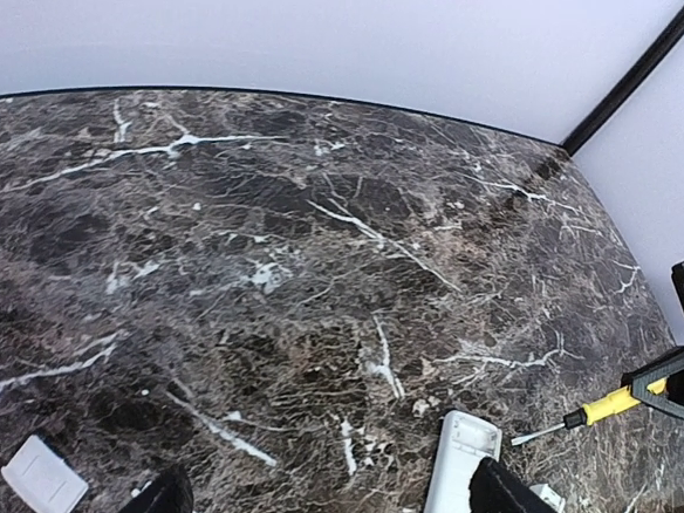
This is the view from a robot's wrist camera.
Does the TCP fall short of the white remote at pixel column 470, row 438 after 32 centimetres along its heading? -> no
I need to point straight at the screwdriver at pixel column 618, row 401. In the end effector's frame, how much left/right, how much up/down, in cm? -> Shift 23.9 centimetres to the right and 11.3 centimetres down.
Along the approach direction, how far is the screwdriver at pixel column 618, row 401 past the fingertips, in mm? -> About 131 millimetres, forward only.
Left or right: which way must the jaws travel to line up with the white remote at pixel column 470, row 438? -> The white remote at pixel column 470, row 438? right.
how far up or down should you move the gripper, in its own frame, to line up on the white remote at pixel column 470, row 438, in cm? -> Go 14.4 centimetres down.
